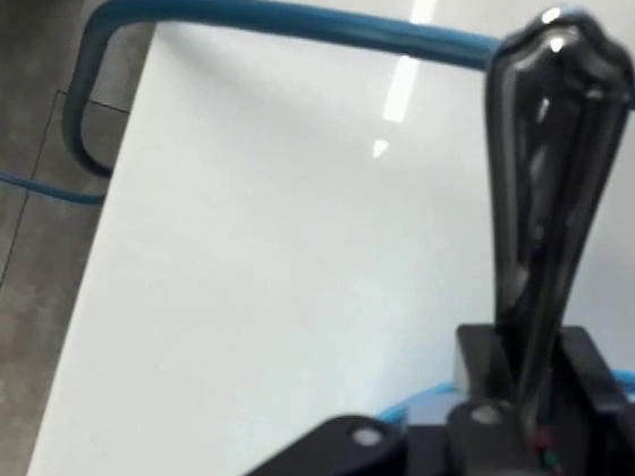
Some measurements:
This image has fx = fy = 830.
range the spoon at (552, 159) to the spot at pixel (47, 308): 101.6 cm
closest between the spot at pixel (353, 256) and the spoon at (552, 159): The spoon at (552, 159)
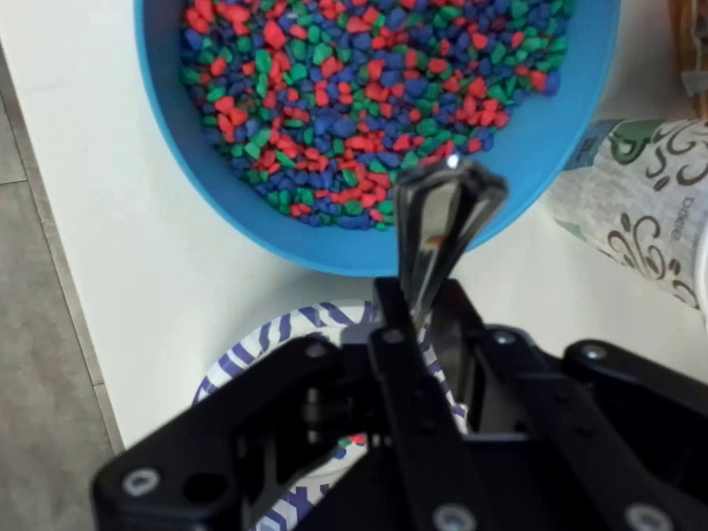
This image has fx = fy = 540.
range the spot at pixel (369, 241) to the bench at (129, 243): 11.2 cm
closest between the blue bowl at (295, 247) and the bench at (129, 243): The blue bowl
